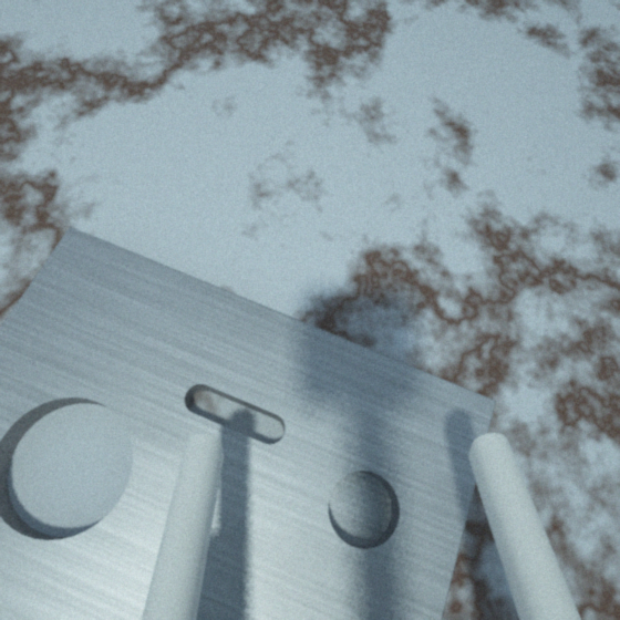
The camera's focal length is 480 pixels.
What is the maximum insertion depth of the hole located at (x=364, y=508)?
about 11 millimeters
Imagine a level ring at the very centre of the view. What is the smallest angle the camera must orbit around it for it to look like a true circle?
about 21°
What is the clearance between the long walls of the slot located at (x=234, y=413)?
about 11 millimeters
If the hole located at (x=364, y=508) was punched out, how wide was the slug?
about 25 millimeters
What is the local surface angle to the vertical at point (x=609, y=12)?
about 90°
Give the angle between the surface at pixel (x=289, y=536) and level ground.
about 0°
